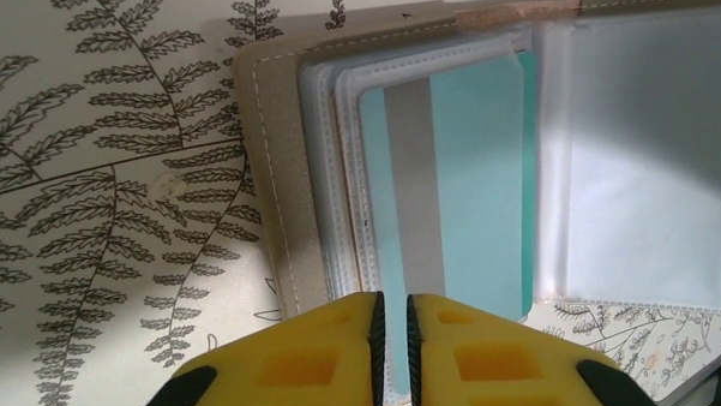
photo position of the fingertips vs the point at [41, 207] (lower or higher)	lower
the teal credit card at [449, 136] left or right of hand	right
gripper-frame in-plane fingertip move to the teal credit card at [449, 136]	1.4 centimetres right and 2.1 centimetres up
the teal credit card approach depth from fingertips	3.8 centimetres
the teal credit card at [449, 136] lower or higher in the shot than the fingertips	higher
